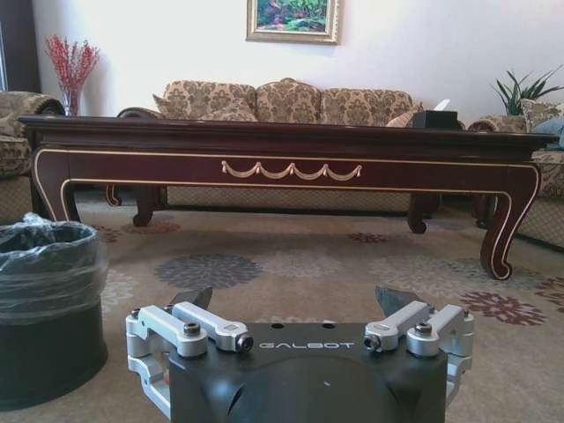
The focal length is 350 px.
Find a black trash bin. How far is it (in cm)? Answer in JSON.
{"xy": [54, 262], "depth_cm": 55.3}
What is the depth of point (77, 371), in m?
0.616
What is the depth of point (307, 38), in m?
3.000
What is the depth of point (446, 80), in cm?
309.5
